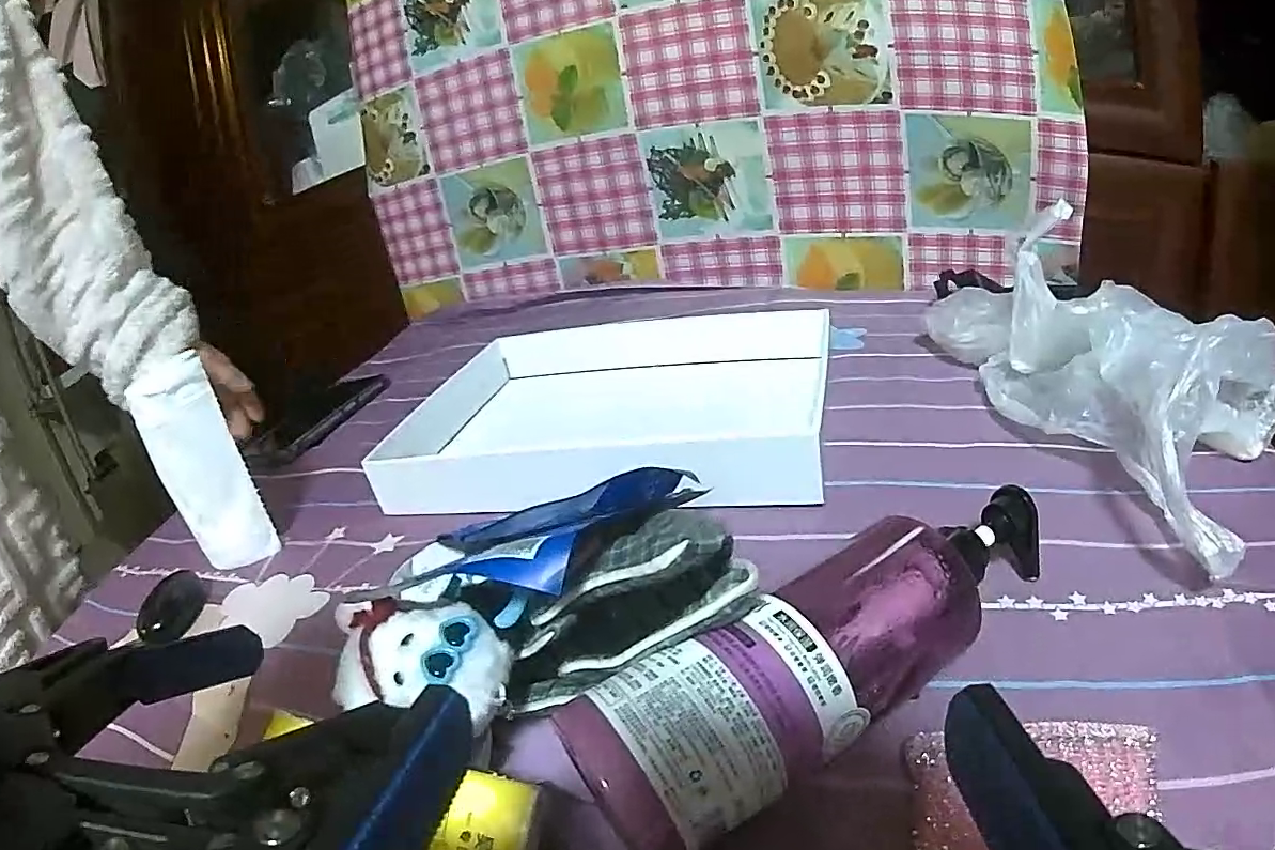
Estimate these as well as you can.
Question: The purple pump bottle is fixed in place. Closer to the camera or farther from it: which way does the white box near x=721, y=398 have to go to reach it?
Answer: Closer

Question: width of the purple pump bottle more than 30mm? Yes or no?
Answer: Yes

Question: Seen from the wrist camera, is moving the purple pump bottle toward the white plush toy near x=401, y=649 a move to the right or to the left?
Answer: Left

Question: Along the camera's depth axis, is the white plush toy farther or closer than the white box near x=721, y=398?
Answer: Closer

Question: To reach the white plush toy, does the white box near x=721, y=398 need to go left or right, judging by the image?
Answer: Left

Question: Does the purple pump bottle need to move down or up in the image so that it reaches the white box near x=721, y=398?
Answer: Up

